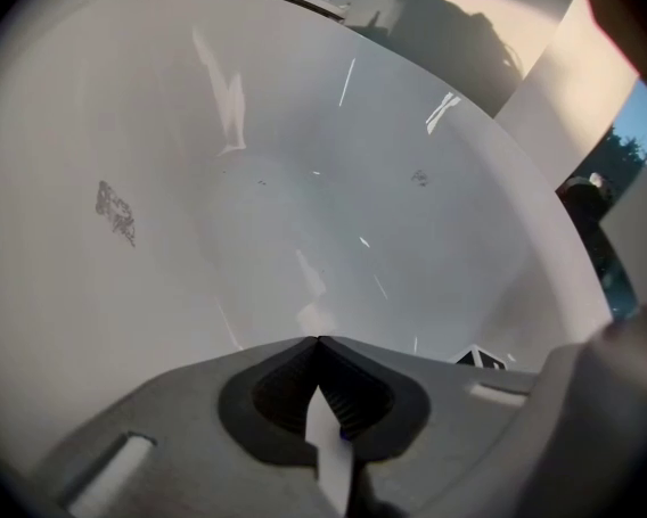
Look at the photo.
[INFO] distance from camera to point (254,134) (m): 0.441
[INFO] point (418,343) z-depth (m): 0.359
[INFO] point (227,338) range from camera (m): 0.258
[INFO] point (226,350) depth (m): 0.250
[INFO] depth to point (186,162) (m): 0.330
[INFO] point (240,185) camera depth (m): 0.410
[INFO] point (412,281) z distance from camera (m): 0.384
